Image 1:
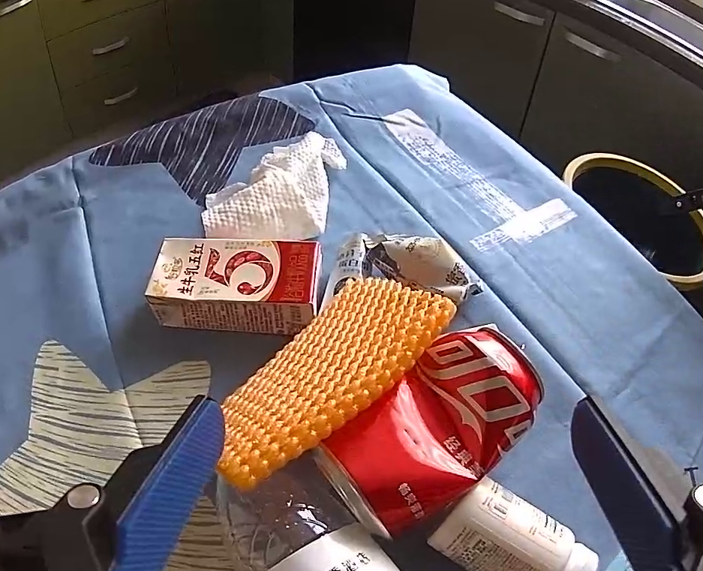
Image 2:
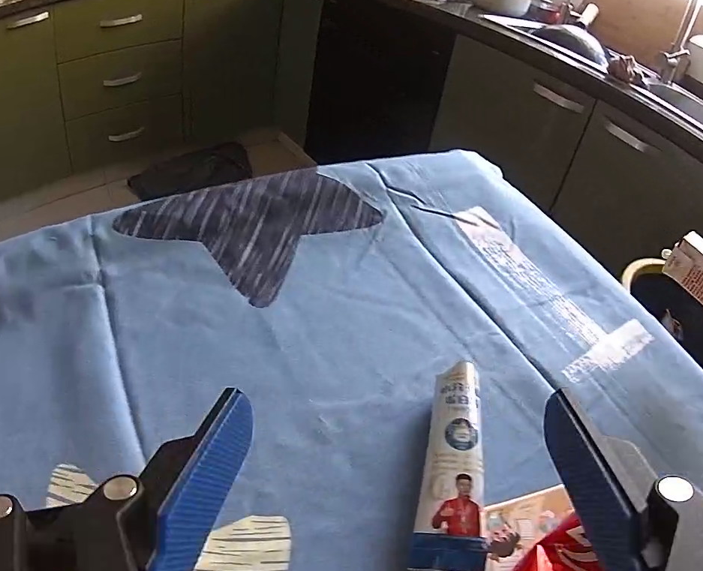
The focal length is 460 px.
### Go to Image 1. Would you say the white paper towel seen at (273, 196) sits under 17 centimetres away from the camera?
no

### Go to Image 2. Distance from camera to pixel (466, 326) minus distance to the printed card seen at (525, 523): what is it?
Pixel (466, 326) is farther by 12.2 centimetres.

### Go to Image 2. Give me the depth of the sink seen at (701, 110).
87.7 centimetres, roughly.

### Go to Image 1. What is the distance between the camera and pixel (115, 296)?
That's 32.1 centimetres.

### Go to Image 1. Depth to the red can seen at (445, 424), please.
That's 20.9 centimetres.

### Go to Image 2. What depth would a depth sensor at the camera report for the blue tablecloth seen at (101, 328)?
Depth: 29.0 centimetres.

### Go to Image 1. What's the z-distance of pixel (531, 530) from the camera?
About 18.6 centimetres from the camera.

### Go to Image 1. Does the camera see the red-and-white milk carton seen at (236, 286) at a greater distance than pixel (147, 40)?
no

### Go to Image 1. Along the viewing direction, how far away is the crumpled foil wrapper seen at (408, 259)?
Its depth is about 29.9 centimetres.

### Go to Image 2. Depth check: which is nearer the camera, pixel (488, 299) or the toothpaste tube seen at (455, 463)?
The toothpaste tube seen at (455, 463).

